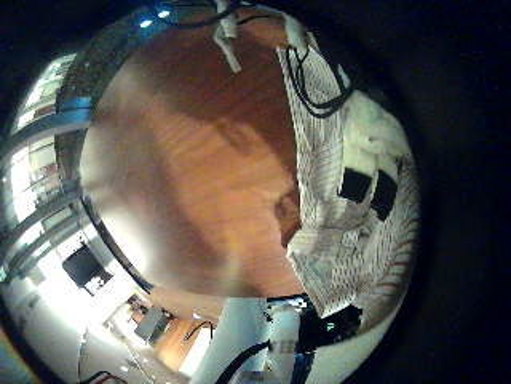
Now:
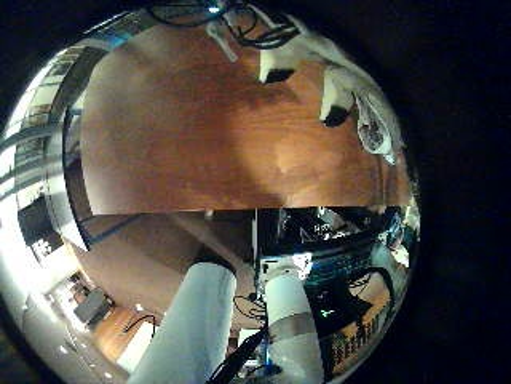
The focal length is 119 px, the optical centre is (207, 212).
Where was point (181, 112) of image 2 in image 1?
[182, 258]
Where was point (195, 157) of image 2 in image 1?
[202, 279]
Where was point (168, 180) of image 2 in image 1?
[193, 284]
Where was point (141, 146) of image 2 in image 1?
[169, 268]
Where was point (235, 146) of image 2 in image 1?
[222, 277]
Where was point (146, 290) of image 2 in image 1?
[200, 301]
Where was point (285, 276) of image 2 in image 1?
[284, 312]
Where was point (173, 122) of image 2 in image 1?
[181, 262]
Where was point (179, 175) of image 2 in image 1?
[198, 284]
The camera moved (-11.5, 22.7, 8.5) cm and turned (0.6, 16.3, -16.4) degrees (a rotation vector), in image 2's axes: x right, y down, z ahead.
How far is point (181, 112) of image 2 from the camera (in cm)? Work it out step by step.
Match in image 1: (182, 258)
Lens distortion: too large to triangulate
Estimated depth ~ 14.3 cm
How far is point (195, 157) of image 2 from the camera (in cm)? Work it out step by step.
Match in image 1: (202, 279)
Lens distortion: too large to triangulate
Estimated depth ~ 16.4 cm
